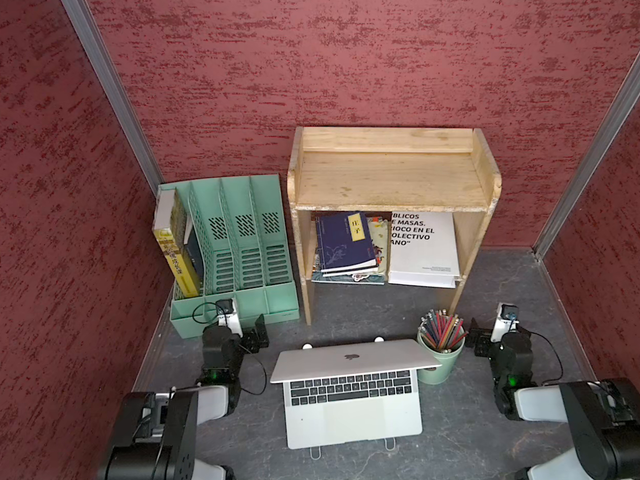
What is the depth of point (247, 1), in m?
0.74
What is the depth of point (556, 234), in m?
1.19
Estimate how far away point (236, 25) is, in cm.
76.7
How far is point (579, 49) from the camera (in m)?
0.81
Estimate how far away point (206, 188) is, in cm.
103.7
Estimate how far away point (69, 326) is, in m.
0.74
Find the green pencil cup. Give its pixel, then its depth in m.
(430, 376), 0.916 m
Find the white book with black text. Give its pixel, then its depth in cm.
(423, 246), 88.5 cm
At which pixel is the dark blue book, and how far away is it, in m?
(344, 241), 0.908 m
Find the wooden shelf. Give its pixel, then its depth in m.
(330, 169), 0.790 m
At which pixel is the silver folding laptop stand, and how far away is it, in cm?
(315, 453), 81.5 cm
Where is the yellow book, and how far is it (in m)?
(169, 224), 0.910 m
